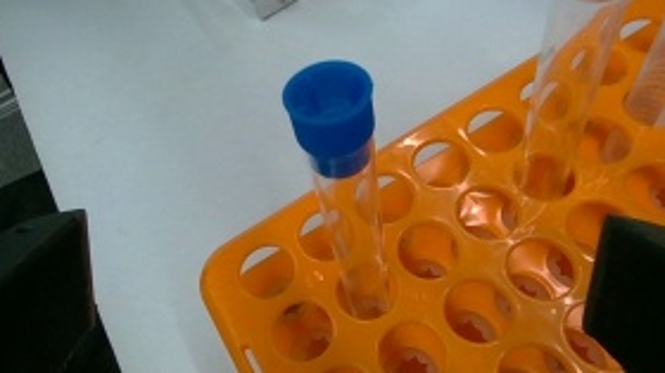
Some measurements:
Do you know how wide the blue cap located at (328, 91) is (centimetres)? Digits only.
1.5
